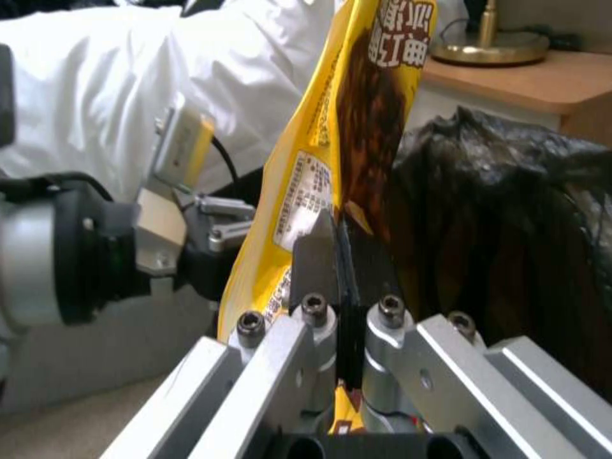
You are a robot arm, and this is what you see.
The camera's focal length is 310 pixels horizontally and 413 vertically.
How much distance separates the camera from the surface at (596,132)? Give it in centimetres. -> It's 40.5 centimeters away.
How much distance separates the camera from the surface at (310,367)? Give it in centimetres. -> It's 8.8 centimeters away.
How much distance separates the camera from the surface at (69,357)? Give it in centimetres. -> It's 56.4 centimeters away.
How much distance separates the camera from the surface at (590,125)? Give it in centimetres. -> It's 40.3 centimeters away.
How much distance separates the camera from the surface at (408,362)? Give it in centimetres. -> It's 8.5 centimeters away.
How much distance separates the camera from the surface at (141,109)? Give it in centimetres. -> It's 50.0 centimeters away.
